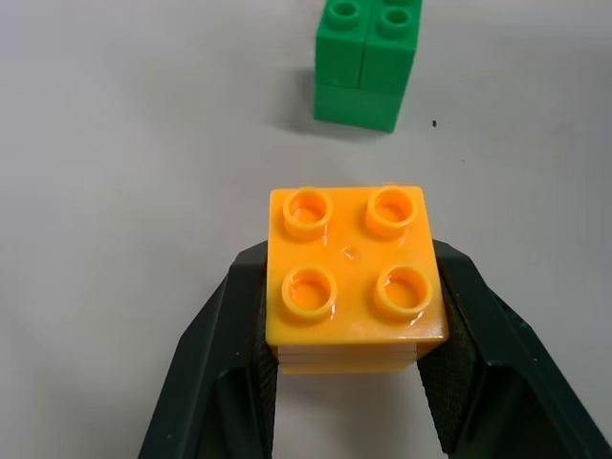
Input: What's the depth to point (390, 244) (inches)?
Output: 3.0 inches
Input: How much distance separates the camera from the green cube at (369, 62) (inches)? Answer 'None' if you can't see it.
Output: 4.6 inches
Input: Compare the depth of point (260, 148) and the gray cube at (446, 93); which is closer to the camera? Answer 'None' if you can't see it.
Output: None
Input: For this photo, is point (319, 197) or point (315, 132) closer to the camera?
Output: point (319, 197)
Input: Please compare point (326, 174) and the yellow-orange cube at (354, 277) and say which is nearer to the camera. Answer 'None' if you can't see it.
Output: the yellow-orange cube at (354, 277)
